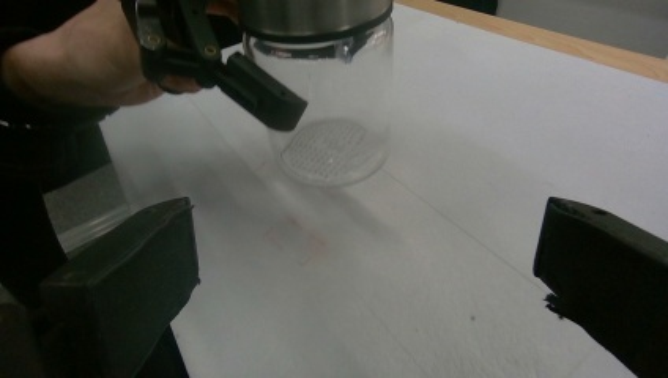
<question>Which is nearest the camera out of pixel x=205, y=159 and pixel x=378, y=203? Return JSON.</question>
<answer>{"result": "pixel x=378, y=203"}</answer>
<question>Which is nearest the camera out of pixel x=578, y=24 and pixel x=213, y=142? Return JSON.</question>
<answer>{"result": "pixel x=213, y=142"}</answer>
<question>Which is nearest the camera out of pixel x=427, y=145 and pixel x=481, y=68? Return JSON.</question>
<answer>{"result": "pixel x=427, y=145"}</answer>
<question>What is the true 3D distance from pixel x=397, y=95 to pixel x=578, y=24, in centimeters? Roughly is fine. Return JSON.</question>
<answer>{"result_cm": 160}</answer>
<question>Does pixel x=397, y=95 lie beyond 30cm of the camera? Return JSON.</question>
<answer>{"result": true}</answer>
<question>How far is pixel x=378, y=203 to pixel x=205, y=159, in centimeters? Roughly is fine. Return JSON.</question>
<answer>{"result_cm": 18}</answer>
<question>Roughly how far is pixel x=213, y=142 from pixel x=481, y=68 in the actual scene, in centimeters? Roughly is fine. Return JSON.</question>
<answer>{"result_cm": 33}</answer>
